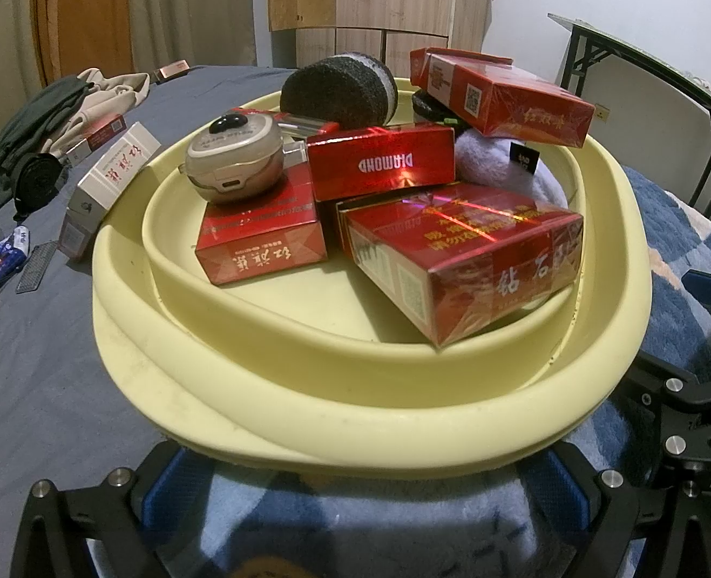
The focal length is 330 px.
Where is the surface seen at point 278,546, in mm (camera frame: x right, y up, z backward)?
(-21, -69, -68)

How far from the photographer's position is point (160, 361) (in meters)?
0.073

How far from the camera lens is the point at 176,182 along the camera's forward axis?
0.155m

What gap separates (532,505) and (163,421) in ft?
0.340

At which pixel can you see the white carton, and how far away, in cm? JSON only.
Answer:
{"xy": [110, 187], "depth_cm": 11.5}

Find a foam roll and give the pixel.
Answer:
(339, 92)

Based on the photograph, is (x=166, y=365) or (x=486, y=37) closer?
(x=166, y=365)

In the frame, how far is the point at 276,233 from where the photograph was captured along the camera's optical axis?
0.390 feet

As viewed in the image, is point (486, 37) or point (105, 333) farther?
point (486, 37)

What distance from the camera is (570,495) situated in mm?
60

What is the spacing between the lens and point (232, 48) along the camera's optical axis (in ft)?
4.014

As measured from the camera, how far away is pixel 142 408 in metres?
0.066

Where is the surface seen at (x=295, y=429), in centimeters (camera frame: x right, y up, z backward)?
(-1.2, -2.7, -6.1)

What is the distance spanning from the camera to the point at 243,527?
0.071 metres

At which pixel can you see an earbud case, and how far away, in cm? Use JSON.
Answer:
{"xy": [234, 165], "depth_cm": 11.6}

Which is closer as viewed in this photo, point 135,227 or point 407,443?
point 407,443

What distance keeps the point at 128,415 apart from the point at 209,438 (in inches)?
2.47

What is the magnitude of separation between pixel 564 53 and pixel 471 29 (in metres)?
0.476

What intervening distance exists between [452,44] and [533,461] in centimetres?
161.7

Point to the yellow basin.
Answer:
[347, 411]

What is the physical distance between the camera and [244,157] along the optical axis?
0.380ft
